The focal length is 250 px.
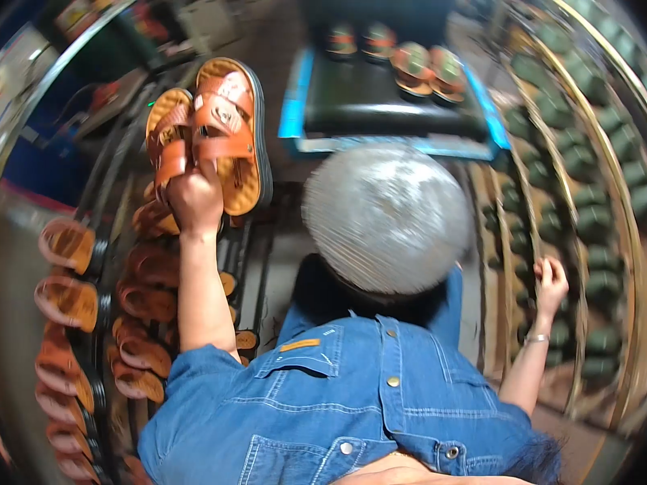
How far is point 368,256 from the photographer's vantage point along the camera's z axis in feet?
1.577

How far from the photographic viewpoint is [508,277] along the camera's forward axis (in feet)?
2.493

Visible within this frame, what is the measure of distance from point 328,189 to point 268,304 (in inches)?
31.78

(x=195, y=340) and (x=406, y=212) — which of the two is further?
(x=406, y=212)

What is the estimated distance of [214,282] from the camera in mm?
342

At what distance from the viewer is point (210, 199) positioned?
30.2 centimetres

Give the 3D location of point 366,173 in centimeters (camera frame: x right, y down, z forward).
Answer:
(9.7, -15.4, 54.0)

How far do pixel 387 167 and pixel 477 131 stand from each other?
31.5 cm

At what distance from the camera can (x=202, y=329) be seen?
0.326 m

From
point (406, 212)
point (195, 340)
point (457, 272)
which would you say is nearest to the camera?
point (195, 340)

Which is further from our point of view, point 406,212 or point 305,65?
point 305,65

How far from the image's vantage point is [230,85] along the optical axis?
0.938 feet

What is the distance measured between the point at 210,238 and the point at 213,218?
0.094 ft

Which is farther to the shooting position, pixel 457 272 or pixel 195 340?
pixel 457 272

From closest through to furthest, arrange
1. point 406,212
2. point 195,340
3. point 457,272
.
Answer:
1. point 195,340
2. point 406,212
3. point 457,272

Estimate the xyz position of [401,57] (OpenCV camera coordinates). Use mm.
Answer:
(248, -566, 586)

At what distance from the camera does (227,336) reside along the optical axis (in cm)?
35.6

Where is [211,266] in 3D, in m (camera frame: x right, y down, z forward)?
(-0.161, 0.035, 0.334)

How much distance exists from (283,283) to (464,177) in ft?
3.823

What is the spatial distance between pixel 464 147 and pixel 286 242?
0.864 m

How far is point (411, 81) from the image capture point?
21.73 inches

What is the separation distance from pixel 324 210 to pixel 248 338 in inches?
29.93

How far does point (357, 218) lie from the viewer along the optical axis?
510 millimetres
